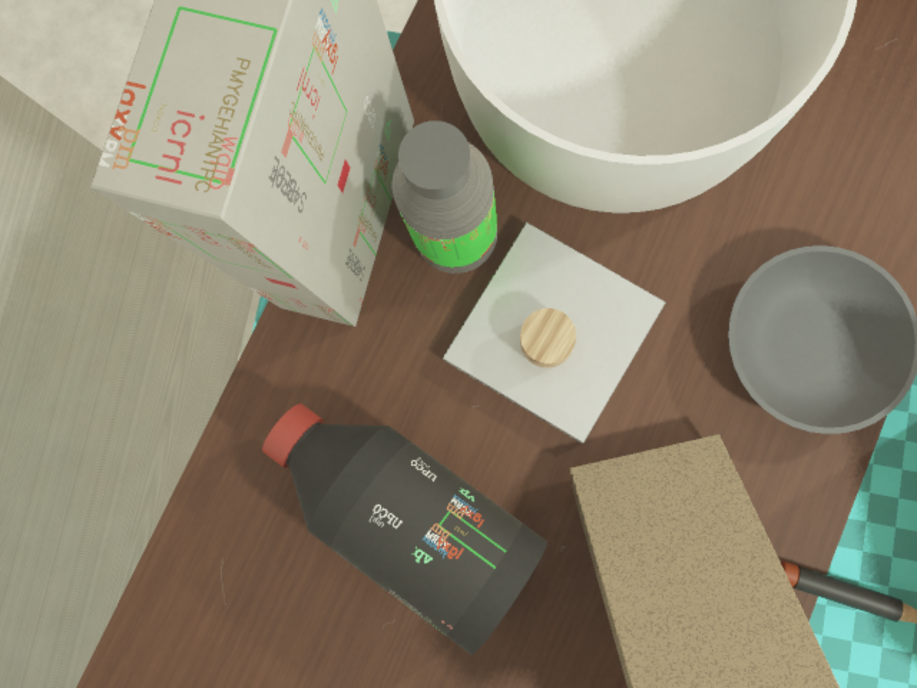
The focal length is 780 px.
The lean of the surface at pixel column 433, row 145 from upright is 90°.
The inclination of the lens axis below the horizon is 80°.
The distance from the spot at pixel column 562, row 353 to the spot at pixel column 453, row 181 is 4 inches.
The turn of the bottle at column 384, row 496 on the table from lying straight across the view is 36°.
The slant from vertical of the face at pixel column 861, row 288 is 43°.
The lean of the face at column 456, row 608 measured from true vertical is 63°.
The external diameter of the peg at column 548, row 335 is 1 inch.
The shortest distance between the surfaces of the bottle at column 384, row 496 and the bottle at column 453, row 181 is 4 inches.
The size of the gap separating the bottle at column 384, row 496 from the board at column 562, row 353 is 2 inches.
